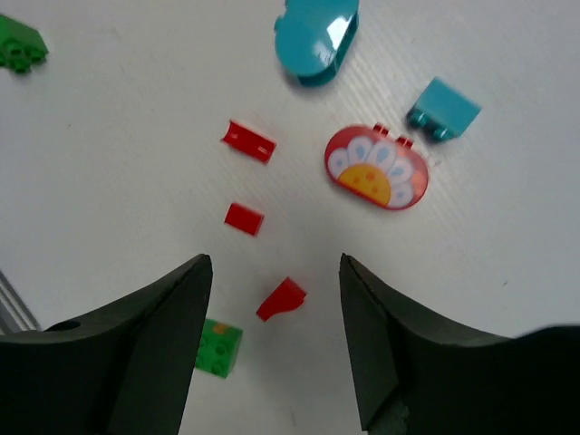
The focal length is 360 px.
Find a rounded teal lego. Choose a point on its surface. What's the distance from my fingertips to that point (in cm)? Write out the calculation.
Where the fingertips would meet: at (275, 262), depth ≈ 14.9 cm
Rounded teal lego: at (314, 31), depth ≈ 20.5 cm
Ahead = object depth − fingertip depth = 20.5 − 14.9 = 5.6 cm
Right of the fingertips ≈ 2.1 cm
Down from the fingertips ≈ -12.8 cm
Total distance = √(ahead² + right² + down²) = √(5.6² + 2.1² + (-12.8)²) = 14.1 cm
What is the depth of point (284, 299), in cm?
24.6
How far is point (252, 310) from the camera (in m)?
0.267
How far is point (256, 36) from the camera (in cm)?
24.2
